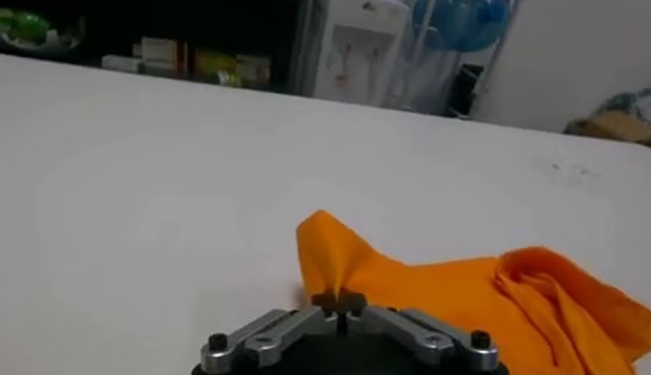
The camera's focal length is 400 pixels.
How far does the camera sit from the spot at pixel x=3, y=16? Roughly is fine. About 134 centimetres from the camera.
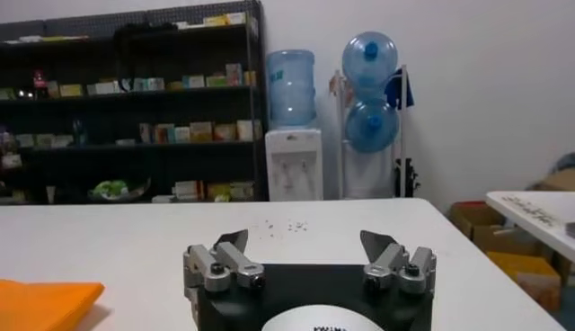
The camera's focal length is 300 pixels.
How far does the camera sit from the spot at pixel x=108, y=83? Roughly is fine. About 178 centimetres from the camera.
